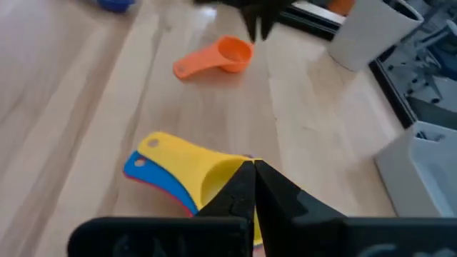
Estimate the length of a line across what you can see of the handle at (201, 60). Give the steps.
Real size ≈ 7.2 cm
Opposite edges: (173, 69), (220, 55)
Size in pixels = √((220 − 173)² + (69 − 55)²) = 49 px
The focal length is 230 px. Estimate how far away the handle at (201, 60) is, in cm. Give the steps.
Distance = focal length × real size ÷ size in pixels = 230 × 7.2 ÷ 49 = 33.8 cm
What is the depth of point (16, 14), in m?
0.300
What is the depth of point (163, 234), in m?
0.035
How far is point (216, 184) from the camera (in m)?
0.199
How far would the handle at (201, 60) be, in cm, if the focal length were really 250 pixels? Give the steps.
Distance = focal length × real size ÷ size in pixels = 250 × 7.2 ÷ 49 = 36.7 cm
